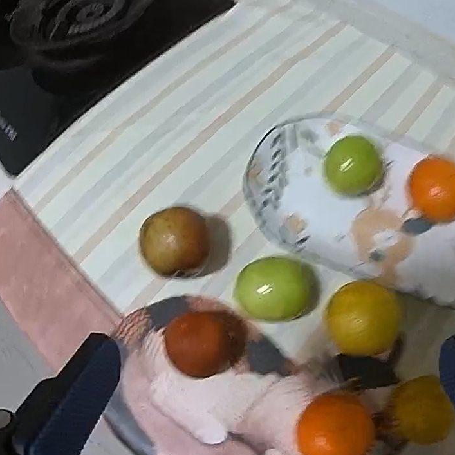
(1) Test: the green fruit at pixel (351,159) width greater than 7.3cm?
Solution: No
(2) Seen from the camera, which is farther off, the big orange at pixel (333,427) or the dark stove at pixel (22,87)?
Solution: The dark stove
